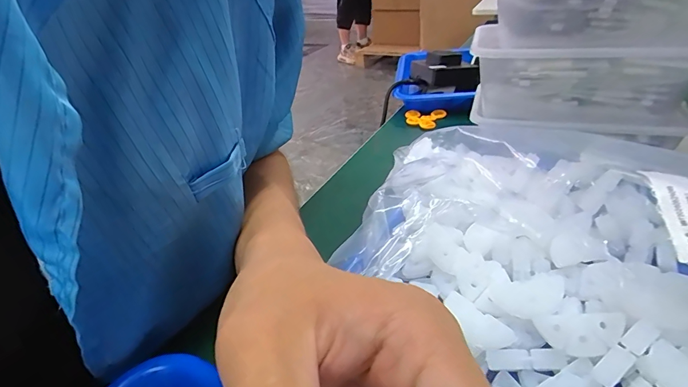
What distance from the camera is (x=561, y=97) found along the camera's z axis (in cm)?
30.8

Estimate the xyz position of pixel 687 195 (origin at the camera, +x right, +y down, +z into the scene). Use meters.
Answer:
(0.152, 0.001, 0.174)

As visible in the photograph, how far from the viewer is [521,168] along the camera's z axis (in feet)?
0.952

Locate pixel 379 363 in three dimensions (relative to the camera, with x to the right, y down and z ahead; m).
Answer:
(0.010, 0.046, 0.107)

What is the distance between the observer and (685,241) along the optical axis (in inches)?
6.43

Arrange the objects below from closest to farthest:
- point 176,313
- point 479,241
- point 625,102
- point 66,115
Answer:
point 66,115, point 176,313, point 479,241, point 625,102

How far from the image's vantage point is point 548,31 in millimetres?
288

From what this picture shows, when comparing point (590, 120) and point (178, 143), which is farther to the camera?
point (590, 120)

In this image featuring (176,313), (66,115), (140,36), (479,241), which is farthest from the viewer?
(479,241)

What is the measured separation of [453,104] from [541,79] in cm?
19.7

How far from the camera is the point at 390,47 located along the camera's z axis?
2.792 m

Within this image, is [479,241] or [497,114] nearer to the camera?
[479,241]

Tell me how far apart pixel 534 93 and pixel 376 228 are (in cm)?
17.8

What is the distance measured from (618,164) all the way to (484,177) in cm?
8.8

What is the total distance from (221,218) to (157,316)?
2.42 inches

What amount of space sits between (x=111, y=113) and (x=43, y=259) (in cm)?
6.2

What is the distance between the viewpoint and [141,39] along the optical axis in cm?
16.6

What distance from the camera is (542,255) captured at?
0.238m

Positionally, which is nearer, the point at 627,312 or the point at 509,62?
the point at 627,312

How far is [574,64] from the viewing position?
29.1 cm

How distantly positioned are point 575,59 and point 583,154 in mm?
71

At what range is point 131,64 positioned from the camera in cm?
16.5

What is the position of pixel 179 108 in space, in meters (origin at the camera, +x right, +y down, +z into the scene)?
(-0.075, -0.039, 0.179)
